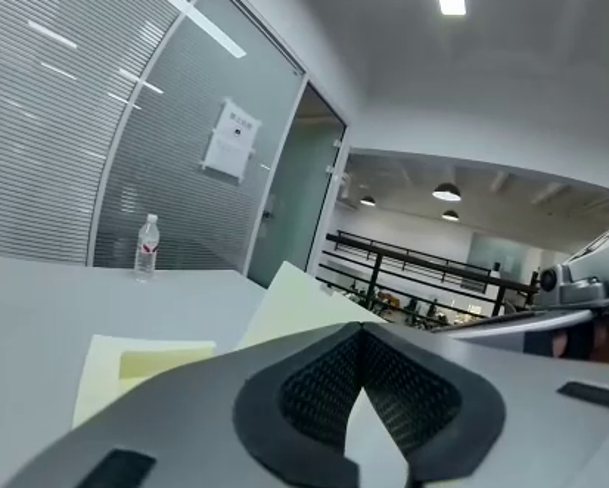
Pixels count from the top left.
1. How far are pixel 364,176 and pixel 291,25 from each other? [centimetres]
431.5 cm
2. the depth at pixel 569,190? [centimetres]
248.0 cm
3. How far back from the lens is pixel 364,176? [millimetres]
5341 mm
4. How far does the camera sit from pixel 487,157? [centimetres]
161.2 cm
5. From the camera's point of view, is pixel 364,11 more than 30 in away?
Yes
